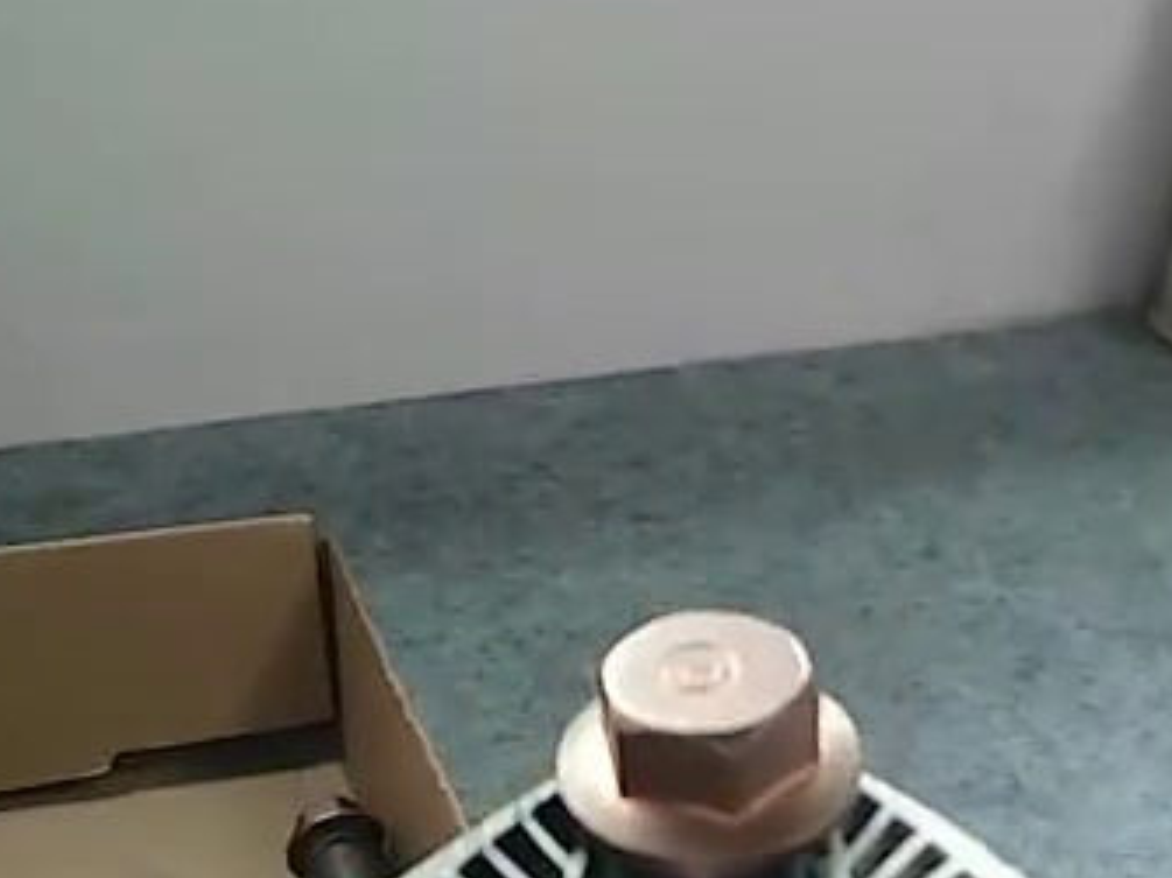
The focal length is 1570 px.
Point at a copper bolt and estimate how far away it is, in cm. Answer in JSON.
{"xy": [711, 764], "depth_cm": 10.2}
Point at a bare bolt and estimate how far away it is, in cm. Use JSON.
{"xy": [711, 687], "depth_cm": 10.5}
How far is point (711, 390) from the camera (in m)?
0.576
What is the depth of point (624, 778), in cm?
10.8
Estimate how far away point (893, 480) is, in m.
0.535
